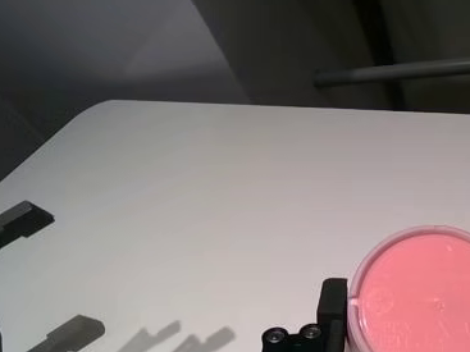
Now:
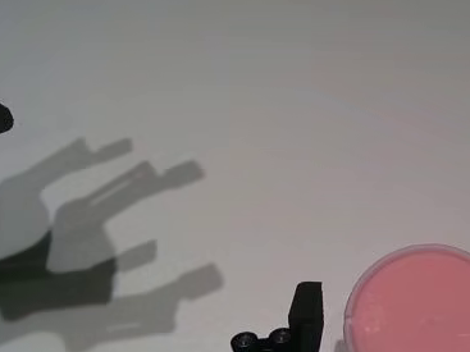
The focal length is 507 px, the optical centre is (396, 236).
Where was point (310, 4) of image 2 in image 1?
[297, 191]
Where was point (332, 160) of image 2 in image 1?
hidden
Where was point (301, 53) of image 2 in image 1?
[295, 228]
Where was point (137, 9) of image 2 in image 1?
[174, 223]
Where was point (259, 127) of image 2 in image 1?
[271, 291]
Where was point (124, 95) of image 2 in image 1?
[172, 289]
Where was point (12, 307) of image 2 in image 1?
out of view
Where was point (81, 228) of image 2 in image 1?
out of view
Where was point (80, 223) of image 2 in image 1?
out of view
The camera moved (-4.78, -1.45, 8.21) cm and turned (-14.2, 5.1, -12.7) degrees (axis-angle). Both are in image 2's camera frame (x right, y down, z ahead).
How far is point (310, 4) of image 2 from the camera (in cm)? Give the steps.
Same point in image 1: (297, 191)
Lens distortion: small
Without the rotation = (297, 191) rotated by (14.2, -5.1, 12.7) degrees = (270, 29)
Parallax in x = 270 - 310 = -40 px
Pixels from centre = 270 - 396 = -126 px
Depth = (focal length * move right - pixels from centre * move ahead) / parallax = (507 * (-4.78) - (-126) * 8.21) / (-40) = (-2423.46 - (-1034.46)) / (-40) = -1389 / (-40) = 34.7 cm
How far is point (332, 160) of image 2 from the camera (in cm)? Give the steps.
Same point in image 1: hidden, so can't triangulate
Estimated depth ~ 29.0 cm
